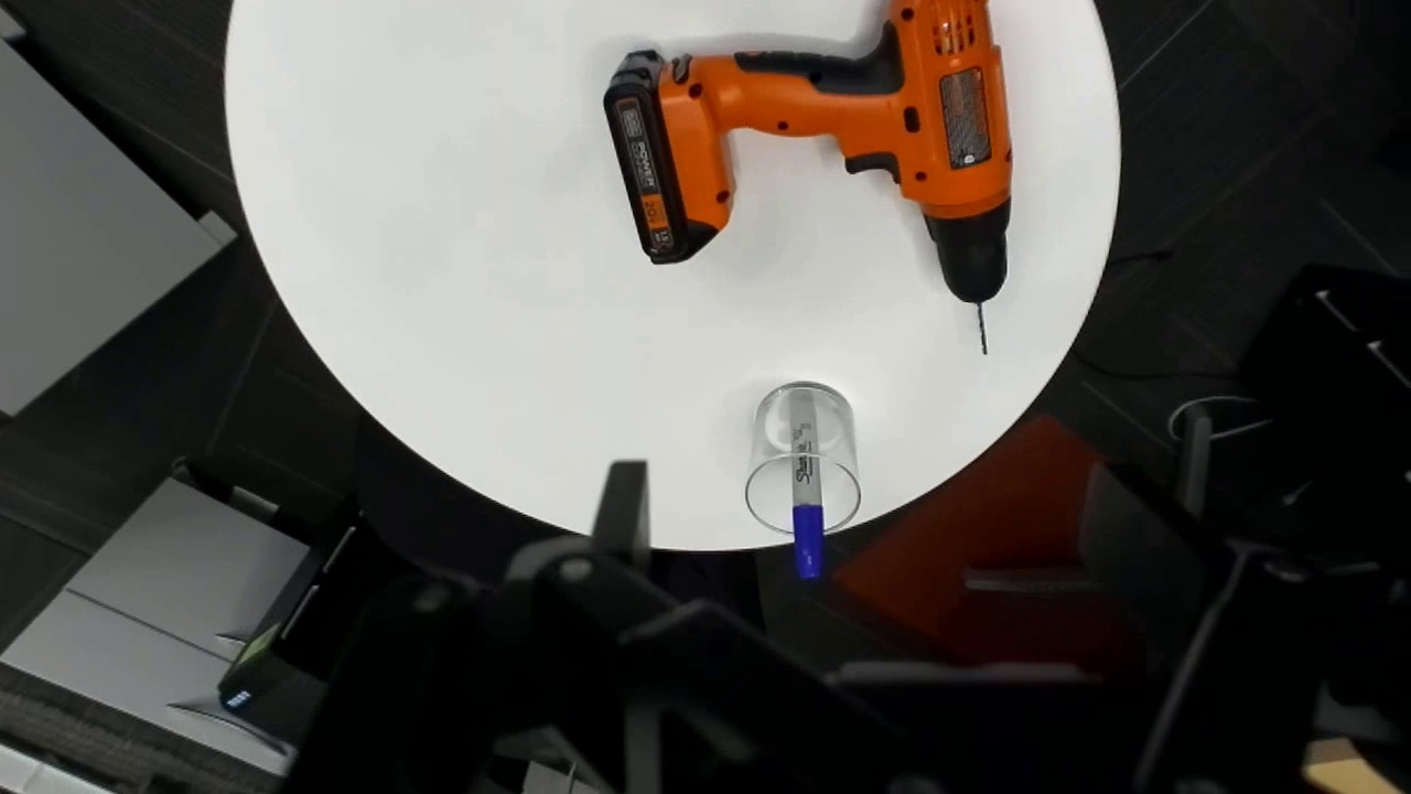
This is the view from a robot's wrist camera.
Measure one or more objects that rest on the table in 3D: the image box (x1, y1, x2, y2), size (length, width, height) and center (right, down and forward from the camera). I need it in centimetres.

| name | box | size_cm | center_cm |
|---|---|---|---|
| clear glass cup | [745, 382, 862, 534] | [8.7, 7.9, 8.6] | [7.6, 4.1, 61.5] |

